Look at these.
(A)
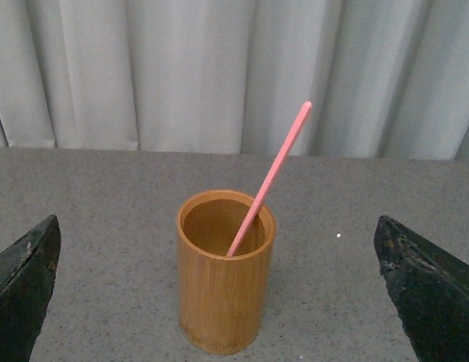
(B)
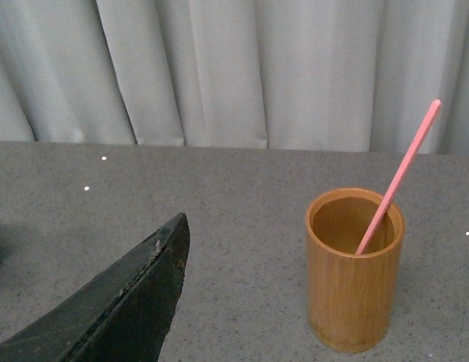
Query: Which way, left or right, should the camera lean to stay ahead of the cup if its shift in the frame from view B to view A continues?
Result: Left
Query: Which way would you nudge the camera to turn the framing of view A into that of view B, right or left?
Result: Left
